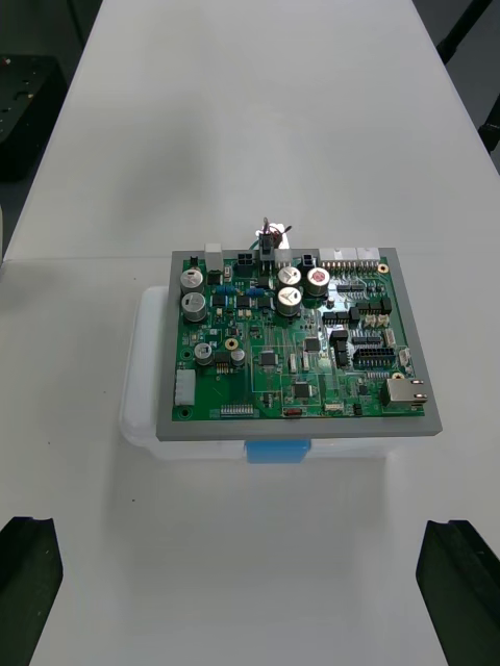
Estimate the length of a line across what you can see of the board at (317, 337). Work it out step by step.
Real span ≈ 17.0 cm
Opposite edges: (177, 339), (405, 337)
Apparent span = √((405 - 177)² + (339 - 337)²) = 228 px
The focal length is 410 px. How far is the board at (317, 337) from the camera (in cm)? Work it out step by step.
Distance = focal length × real span / apparent span = 410 × 17.0 / 228 = 30.6 cm
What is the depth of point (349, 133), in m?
0.680
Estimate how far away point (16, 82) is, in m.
1.821
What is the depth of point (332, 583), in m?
0.349
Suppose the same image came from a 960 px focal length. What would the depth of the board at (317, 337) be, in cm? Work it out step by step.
Distance = focal length × real span / apparent span = 960 × 17.0 / 228 = 71.6 cm
